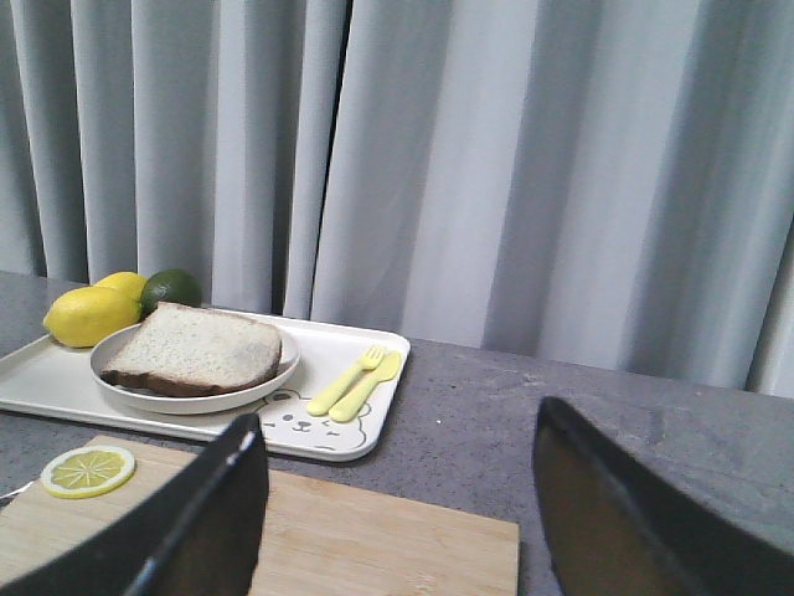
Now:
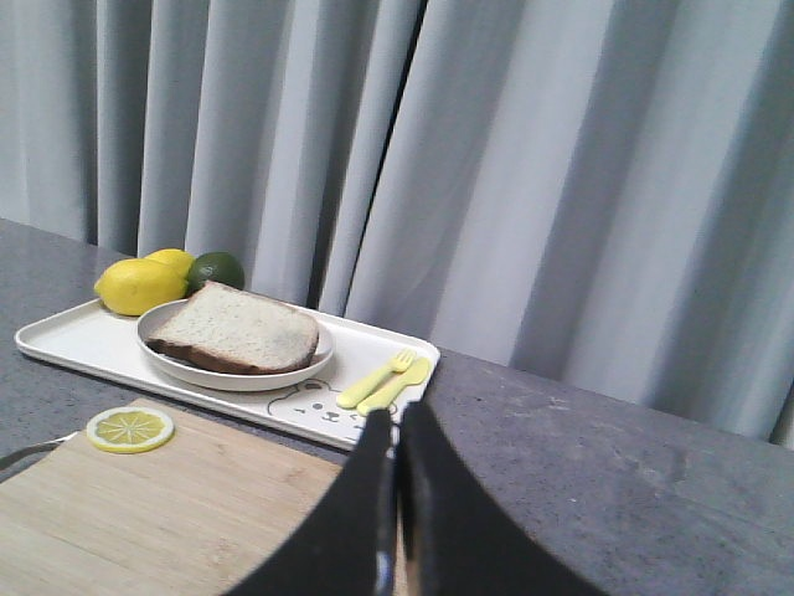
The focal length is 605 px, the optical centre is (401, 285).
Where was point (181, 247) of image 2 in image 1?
[134, 269]
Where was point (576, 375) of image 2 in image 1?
[550, 348]
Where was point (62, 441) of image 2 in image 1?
[17, 493]
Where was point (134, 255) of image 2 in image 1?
[87, 282]
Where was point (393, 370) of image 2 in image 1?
[364, 368]
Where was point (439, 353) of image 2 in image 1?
[410, 344]
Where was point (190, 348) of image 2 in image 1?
[147, 375]
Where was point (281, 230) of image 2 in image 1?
[234, 239]
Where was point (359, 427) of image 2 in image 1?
[332, 434]
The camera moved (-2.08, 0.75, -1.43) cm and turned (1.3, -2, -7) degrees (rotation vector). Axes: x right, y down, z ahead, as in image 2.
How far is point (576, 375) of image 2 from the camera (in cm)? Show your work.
Match in image 1: (550, 348)
Lens distortion: small
Corrected for the turn = (550, 348) rotated by (-1.3, 2, 7) degrees = (563, 382)
Disparity in x = 563 − 576 = -13 px
Pixels from centre = 563 − 401 = 162 px
Depth = (focal length × move right − pixels from centre × move ahead) ÷ disparity = (605 × (-2.08) − 162 × (-1.43)) ÷ (-13) = (-1258.4 − (-231.66)) ÷ (-13) = -1026.74 ÷ (-13) = 79.0 cm
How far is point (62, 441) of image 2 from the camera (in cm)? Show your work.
Match in image 1: (17, 493)
Lens distortion: small
Corrected for the turn = (17, 493) rotated by (-1.3, 2, 7) degrees = (21, 457)
Disparity in x = 21 − 62 = -41 px
Pixels from centre = 21 − 401 = -380 px
Depth = (focal length × move right − pixels from centre × move ahead) ÷ disparity = (605 × (-2.08) − (-380) × (-1.43)) ÷ (-41) = (-1258.4 − 543.4) ÷ (-41) = -1801.8 ÷ (-41) = 43.9 cm
